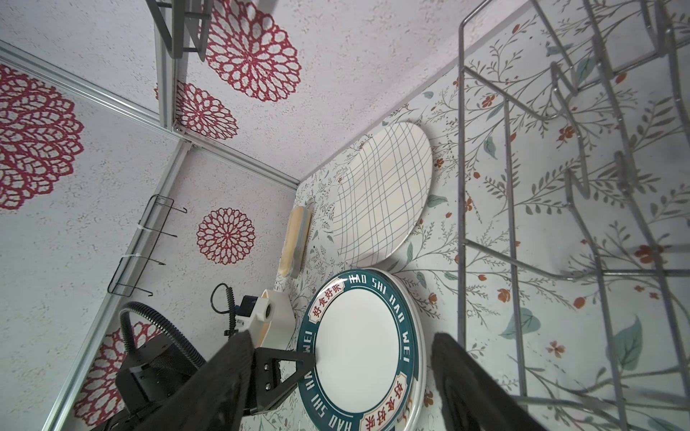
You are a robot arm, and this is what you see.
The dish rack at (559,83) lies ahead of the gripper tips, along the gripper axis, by 0.23 metres.
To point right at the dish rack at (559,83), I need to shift 0.23 metres to the right and 0.09 metres up.
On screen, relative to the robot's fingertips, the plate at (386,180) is higher.
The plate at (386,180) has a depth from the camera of 0.44 metres.
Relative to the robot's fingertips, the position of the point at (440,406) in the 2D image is lower.
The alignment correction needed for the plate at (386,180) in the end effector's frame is 0.08 metres to the right and 0.06 metres down.
